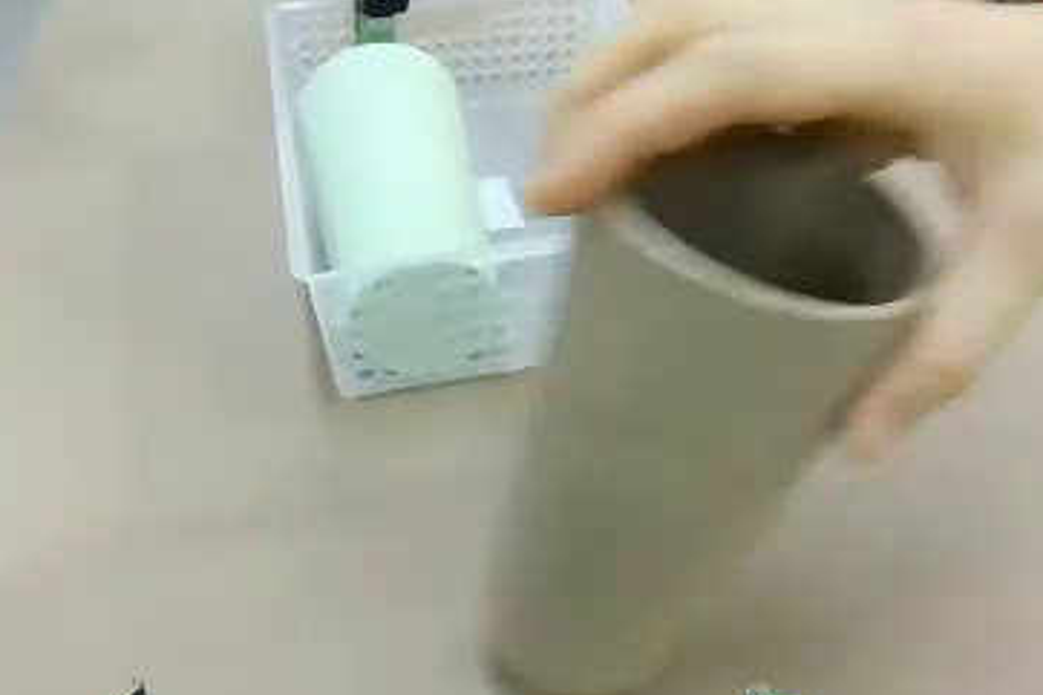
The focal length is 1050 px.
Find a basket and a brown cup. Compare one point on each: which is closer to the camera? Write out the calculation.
Basket: at (505, 33), depth: about 61.0 cm
Brown cup: at (707, 436), depth: about 21.9 cm
Depths: 21.9 < 61.0
Closer to the camera: brown cup
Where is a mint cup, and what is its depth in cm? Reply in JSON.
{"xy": [390, 180], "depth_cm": 43.2}
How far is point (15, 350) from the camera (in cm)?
48.9
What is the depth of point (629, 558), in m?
0.256
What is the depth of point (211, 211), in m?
0.570
